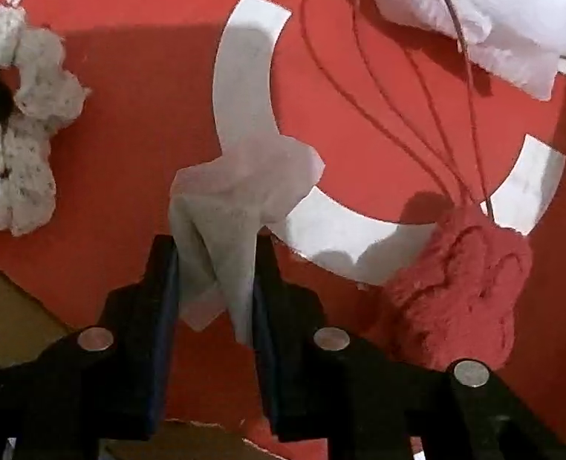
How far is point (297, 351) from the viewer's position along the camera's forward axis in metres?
0.085

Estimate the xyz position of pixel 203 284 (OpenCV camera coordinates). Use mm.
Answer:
(-20, 14, 116)

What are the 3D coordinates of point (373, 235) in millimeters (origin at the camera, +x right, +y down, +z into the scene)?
(29, 3, 146)

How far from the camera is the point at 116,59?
155mm

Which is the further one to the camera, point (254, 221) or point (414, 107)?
point (414, 107)

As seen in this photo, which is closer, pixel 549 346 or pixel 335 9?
pixel 549 346

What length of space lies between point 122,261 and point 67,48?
0.089m

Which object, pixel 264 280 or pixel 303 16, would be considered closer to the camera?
pixel 264 280

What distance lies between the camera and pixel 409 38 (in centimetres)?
15.6

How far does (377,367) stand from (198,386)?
0.075 m

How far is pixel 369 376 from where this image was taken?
0.248ft

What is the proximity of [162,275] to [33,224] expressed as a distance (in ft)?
0.192

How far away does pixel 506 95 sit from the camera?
15.4cm

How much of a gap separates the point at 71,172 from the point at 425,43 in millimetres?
138

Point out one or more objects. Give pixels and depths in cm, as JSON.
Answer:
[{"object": "thin white tissue", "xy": [235, 195], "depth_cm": 11.9}]

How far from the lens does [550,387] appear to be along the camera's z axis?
124 mm

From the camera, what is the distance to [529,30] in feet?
0.369

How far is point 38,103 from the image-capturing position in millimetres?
128
